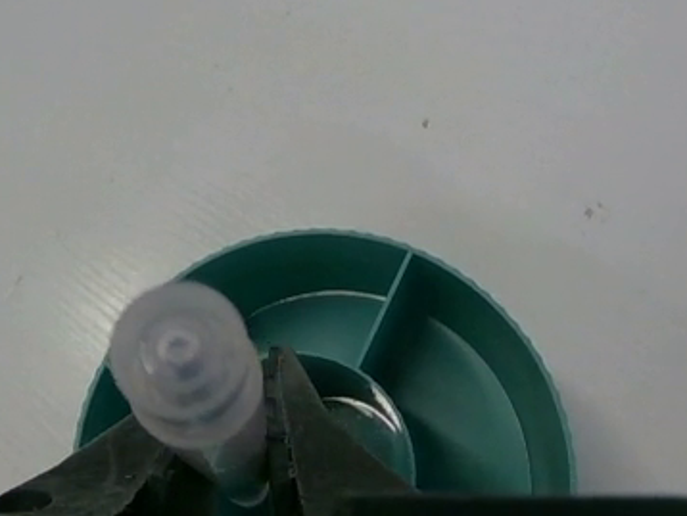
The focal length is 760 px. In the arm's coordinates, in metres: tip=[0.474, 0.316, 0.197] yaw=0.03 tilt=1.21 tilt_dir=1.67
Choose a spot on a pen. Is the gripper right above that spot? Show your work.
Pen: at (192, 361)
Spot straight below the gripper: (341, 450)
Offset right in the picture ≈ 0.012 m, after correcting for the viewing angle (in raw pixels, the point is left of the landing spot)
Offset up in the picture ≈ -0.014 m, after correcting for the viewing angle (in raw pixels, the point is above the landing spot)
Picture right, in the arm's axes = (cos(yaw), sin(yaw)) = (cos(0.03), sin(0.03)) = (1.000, 0.030)
Picture up, in the arm's axes = (-sin(yaw), cos(yaw)) = (-0.030, 1.000)
Move = offset right * picture right + offset up * picture up = 0.012 * (1.000, 0.030) + (-0.014) * (-0.030, 1.000) = (0.012, -0.014) m
Goal = tip + move = (0.474, 0.316) + (0.012, -0.014) = (0.486, 0.302) m
Distance to move = sqrt(0.012^2 + (-0.014)^2) = 0.018 m
Lined up (within 0.02 m)? 0.018 < 0.02, so yes
